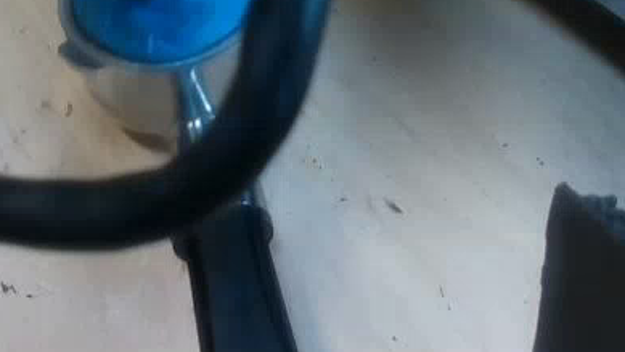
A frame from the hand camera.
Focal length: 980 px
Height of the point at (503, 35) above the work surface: 0.0 cm
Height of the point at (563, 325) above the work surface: 13.5 cm
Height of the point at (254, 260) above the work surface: 1.9 cm
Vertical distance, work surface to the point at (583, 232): 14.5 cm
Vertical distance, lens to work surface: 23.8 cm
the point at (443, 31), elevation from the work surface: 0.0 cm
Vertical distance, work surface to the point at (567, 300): 13.7 cm
